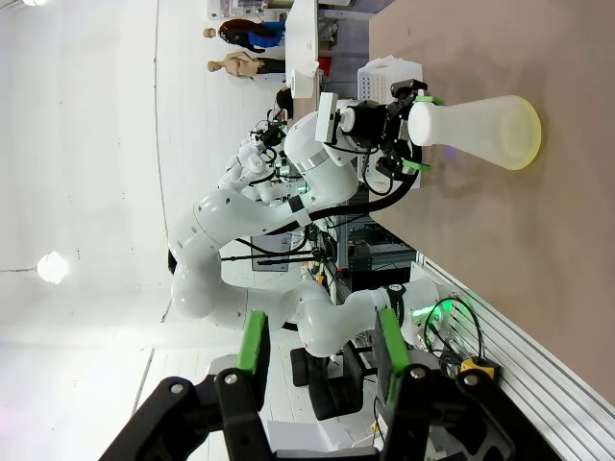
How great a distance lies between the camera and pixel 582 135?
300 millimetres

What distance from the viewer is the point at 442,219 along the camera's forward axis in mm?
641

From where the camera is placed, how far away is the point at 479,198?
51.8 centimetres

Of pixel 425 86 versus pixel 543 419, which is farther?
pixel 543 419

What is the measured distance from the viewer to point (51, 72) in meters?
3.345

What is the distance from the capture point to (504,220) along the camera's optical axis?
1.523 feet

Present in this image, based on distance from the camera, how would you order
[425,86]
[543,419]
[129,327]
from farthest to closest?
[129,327] → [543,419] → [425,86]

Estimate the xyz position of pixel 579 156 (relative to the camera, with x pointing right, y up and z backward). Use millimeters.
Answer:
(316, 93, -310)

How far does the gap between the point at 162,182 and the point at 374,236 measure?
10.090ft

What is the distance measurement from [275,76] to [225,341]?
3.390 m

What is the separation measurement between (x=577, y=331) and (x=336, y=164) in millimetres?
488

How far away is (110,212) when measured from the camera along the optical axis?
411.4 centimetres

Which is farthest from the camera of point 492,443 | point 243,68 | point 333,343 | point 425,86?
point 243,68

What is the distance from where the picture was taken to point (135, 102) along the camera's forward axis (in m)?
3.855

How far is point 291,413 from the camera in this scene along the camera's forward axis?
2.656m

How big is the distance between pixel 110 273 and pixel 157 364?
6.344 ft

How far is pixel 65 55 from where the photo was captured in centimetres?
335.1

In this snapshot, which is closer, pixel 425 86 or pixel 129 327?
pixel 425 86

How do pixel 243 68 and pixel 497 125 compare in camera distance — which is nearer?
pixel 497 125

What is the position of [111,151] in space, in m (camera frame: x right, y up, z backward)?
(-2.560, 1.095, -3.922)

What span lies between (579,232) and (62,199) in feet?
16.703

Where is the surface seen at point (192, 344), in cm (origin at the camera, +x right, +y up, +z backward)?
(-122.9, -114.6, -340.6)

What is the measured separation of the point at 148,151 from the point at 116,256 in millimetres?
1512
